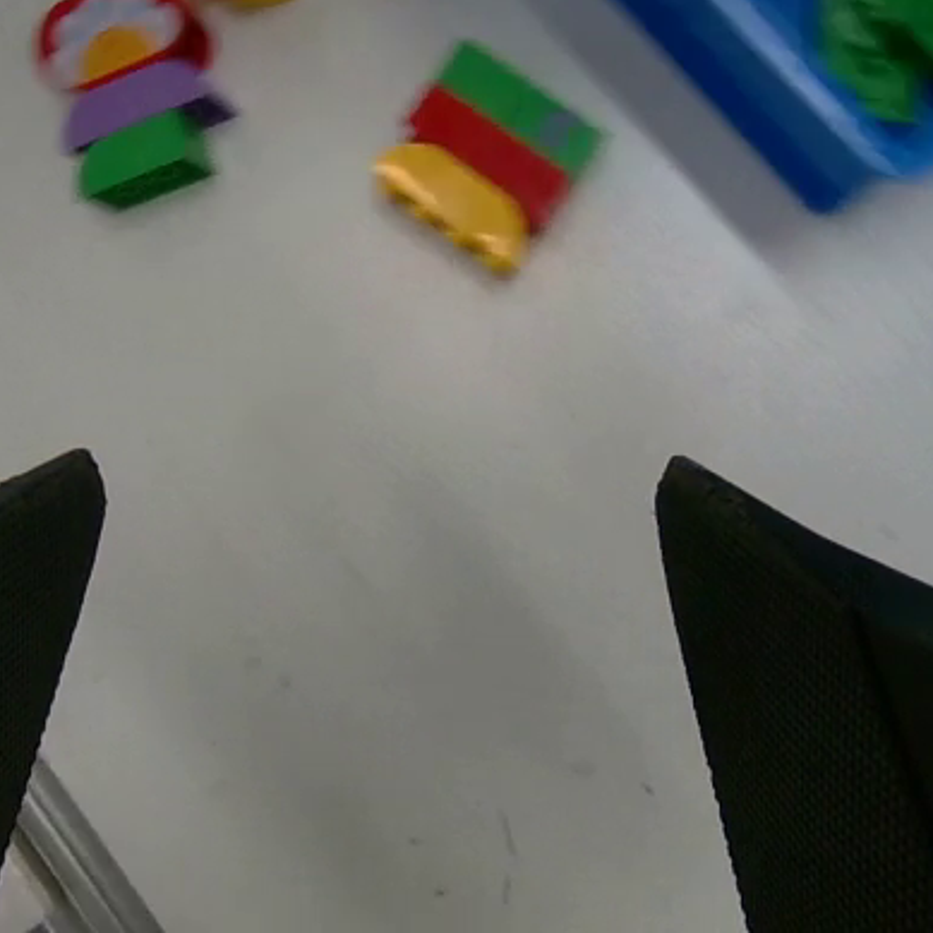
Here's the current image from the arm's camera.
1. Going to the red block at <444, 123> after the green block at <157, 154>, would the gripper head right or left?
Right
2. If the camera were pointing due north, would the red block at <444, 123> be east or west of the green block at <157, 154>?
East
